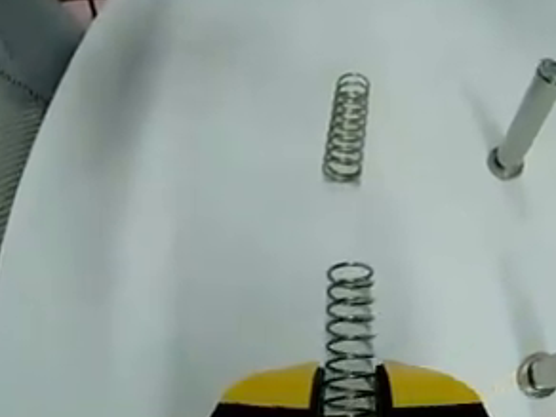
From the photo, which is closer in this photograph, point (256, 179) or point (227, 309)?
point (227, 309)

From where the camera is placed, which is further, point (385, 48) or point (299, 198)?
point (385, 48)

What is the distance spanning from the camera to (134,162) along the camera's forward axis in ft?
0.579

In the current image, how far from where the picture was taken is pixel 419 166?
158 mm

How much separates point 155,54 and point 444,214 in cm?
18.2

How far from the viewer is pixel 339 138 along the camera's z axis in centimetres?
16.4

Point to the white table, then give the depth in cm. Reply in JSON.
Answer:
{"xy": [151, 370], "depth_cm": 12.8}

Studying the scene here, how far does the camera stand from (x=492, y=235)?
13.9 cm

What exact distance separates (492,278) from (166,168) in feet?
0.460

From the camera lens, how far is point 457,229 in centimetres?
14.2

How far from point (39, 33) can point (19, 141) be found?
0.079m

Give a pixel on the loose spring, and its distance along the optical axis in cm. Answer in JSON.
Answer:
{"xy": [349, 126], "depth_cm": 16.6}

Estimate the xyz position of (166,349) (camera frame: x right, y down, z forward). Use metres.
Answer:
(-0.040, 0.049, 0.131)

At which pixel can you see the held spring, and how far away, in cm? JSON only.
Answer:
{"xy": [349, 313], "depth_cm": 13.1}

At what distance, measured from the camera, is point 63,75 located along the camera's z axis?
23.7cm

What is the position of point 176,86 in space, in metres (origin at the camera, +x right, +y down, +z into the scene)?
(-0.055, -0.063, 0.201)

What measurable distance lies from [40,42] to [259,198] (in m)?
0.199

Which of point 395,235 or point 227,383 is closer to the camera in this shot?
point 227,383

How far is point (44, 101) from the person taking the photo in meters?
0.222

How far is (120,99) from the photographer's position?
0.201 m
